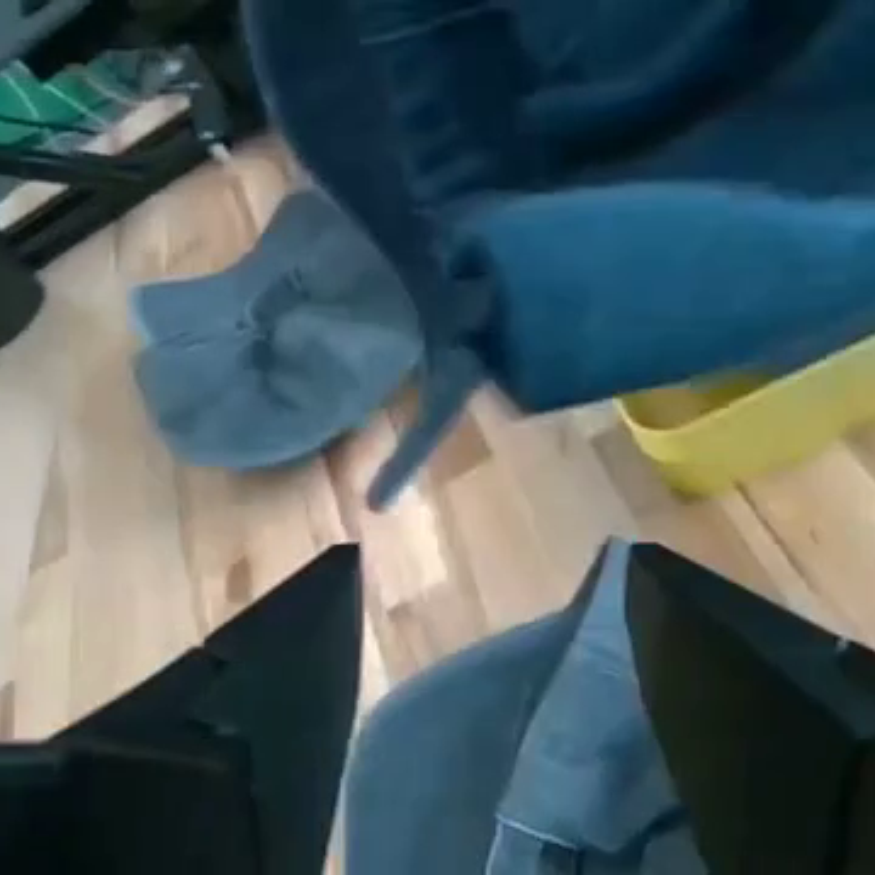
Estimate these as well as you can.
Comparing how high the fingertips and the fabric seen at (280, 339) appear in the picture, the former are lower.
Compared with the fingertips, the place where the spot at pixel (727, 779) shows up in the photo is lower.
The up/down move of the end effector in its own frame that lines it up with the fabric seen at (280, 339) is 0.059 meters down.
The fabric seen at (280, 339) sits 0.407 meters from the gripper's fingertips.
